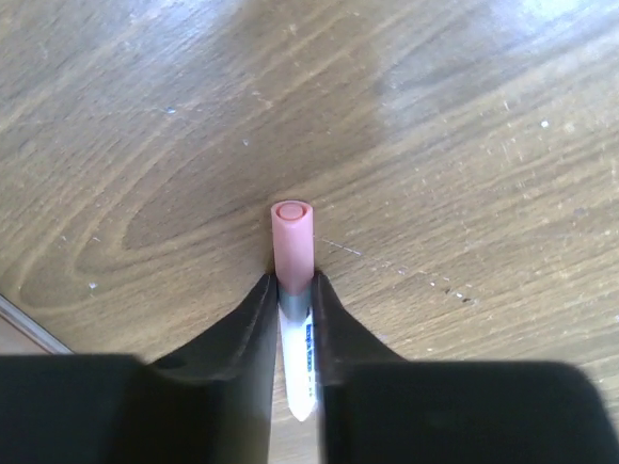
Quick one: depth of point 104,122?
Point 104,122 is at a depth of 112 millimeters.
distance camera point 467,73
The estimated depth of point 467,73 from the camera is 101 millimeters.
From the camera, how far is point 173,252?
Relative to the camera, point 173,252 sits at a depth of 143 millimeters.
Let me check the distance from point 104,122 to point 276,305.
A straight line from point 104,122 to point 276,305 would be 74 millimeters long.
